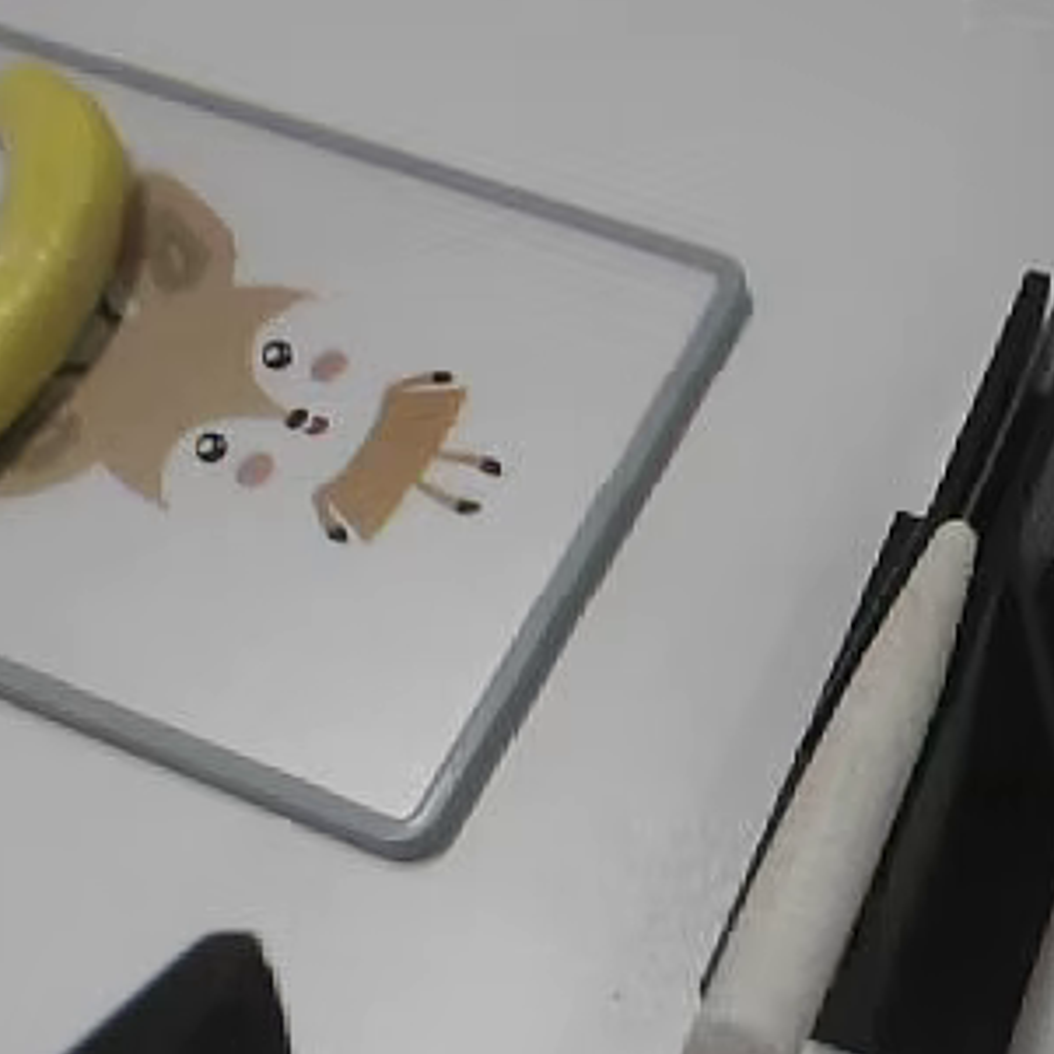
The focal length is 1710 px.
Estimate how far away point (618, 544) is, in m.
0.509
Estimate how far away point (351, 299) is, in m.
0.550
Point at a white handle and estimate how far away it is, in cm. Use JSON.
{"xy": [796, 919], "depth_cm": 29.3}
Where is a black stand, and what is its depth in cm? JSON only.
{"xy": [943, 940], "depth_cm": 44.2}
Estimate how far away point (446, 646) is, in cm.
48.9
